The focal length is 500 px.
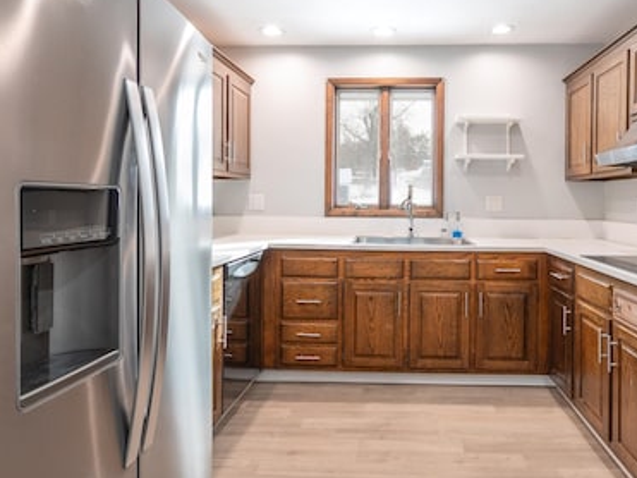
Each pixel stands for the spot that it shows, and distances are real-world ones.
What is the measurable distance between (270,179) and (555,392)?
103 inches

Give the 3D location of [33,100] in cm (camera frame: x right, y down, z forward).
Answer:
(-50, -25, 95)

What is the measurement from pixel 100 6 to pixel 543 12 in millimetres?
2881

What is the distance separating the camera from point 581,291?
2.60m

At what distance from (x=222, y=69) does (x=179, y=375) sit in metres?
2.38

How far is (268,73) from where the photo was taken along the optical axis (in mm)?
4072

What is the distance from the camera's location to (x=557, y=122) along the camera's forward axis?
3699 mm

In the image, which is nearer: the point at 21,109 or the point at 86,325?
the point at 21,109

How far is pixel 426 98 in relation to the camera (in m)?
3.90

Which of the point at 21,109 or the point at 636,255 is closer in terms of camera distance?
the point at 21,109

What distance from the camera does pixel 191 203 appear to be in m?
1.61

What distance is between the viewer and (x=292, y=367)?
3.49m

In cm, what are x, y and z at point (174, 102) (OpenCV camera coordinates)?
(-40, -39, 146)

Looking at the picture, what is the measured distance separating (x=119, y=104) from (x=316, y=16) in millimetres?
2467

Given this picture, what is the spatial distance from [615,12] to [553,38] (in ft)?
1.89

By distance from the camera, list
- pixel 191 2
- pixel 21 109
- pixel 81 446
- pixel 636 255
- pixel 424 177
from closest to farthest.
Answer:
pixel 21 109
pixel 81 446
pixel 636 255
pixel 191 2
pixel 424 177

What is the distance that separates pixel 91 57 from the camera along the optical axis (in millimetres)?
1089

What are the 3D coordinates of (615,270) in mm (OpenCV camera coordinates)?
(1348, 144, 2132)

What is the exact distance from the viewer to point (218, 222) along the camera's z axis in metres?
4.19

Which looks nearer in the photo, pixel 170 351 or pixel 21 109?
pixel 21 109

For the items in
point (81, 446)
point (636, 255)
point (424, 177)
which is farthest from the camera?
point (424, 177)

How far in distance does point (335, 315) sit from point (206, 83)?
6.73 ft

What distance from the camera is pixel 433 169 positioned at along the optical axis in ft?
12.8
